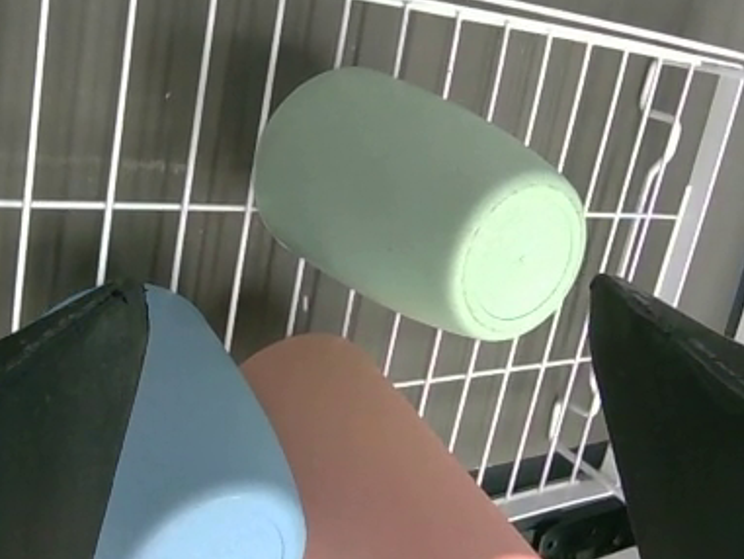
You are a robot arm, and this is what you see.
* **longest extent of the sage green cup @ (413, 200):** 119 millimetres
* **the sage green cup @ (413, 200) width:** 66 millimetres
* **farther item, the light blue cup @ (204, 528) vs the sage green cup @ (413, 200):** the sage green cup
* **straight-line distance the sage green cup @ (413, 200) to the light blue cup @ (204, 528):** 101 millimetres
